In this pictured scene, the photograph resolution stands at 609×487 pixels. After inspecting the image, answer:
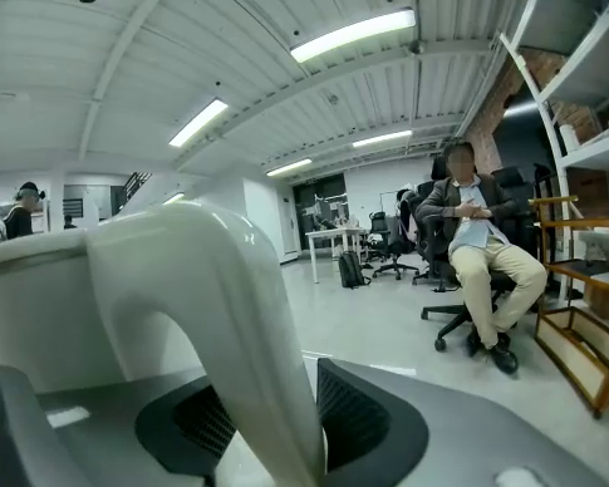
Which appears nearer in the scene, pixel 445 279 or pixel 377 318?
pixel 445 279

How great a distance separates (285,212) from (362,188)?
7.372ft

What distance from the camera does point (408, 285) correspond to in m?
2.110

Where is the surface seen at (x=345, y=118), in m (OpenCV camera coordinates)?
(0.816, -2.394, 3.372)

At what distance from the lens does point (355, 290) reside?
2.192 metres

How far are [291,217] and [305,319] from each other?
4.400 m

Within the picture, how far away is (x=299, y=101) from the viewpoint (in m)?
2.731

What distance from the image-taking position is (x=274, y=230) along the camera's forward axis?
514.2cm

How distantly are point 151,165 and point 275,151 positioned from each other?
2790 millimetres

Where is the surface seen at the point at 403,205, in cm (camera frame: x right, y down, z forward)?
(131.1, -52.6, 241.2)

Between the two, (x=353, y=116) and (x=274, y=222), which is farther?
(x=274, y=222)

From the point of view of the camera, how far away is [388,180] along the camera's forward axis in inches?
190.21

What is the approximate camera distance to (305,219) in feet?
18.433

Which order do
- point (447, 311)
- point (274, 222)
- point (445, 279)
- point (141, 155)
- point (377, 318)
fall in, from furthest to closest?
point (274, 222) → point (141, 155) → point (377, 318) → point (447, 311) → point (445, 279)

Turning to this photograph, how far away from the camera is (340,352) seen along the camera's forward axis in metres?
1.006

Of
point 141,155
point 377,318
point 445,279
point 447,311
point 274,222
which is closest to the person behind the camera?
point 445,279

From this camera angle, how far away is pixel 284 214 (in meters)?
5.559

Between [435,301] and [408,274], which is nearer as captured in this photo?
[435,301]

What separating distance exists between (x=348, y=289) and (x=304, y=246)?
11.505 ft

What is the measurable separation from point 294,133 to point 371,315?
370.2 centimetres

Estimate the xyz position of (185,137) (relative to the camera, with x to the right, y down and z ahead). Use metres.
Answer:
(-1.683, -1.611, 2.330)

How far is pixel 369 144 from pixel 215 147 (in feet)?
11.605

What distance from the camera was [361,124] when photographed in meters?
3.644
